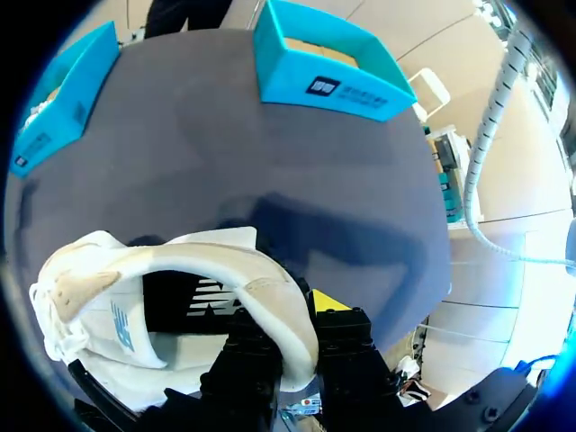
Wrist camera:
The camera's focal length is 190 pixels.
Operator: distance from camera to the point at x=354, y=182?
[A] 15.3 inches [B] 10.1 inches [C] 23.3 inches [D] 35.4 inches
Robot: A
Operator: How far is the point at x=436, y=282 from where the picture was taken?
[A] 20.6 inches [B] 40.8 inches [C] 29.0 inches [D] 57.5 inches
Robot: A
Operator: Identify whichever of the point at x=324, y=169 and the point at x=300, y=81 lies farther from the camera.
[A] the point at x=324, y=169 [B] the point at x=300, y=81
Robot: A
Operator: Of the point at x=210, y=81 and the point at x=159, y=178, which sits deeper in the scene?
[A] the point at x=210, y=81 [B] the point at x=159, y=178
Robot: A
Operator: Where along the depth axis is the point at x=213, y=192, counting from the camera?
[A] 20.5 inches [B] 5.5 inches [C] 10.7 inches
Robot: C
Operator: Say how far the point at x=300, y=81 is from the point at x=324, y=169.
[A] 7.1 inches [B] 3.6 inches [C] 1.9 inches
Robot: A
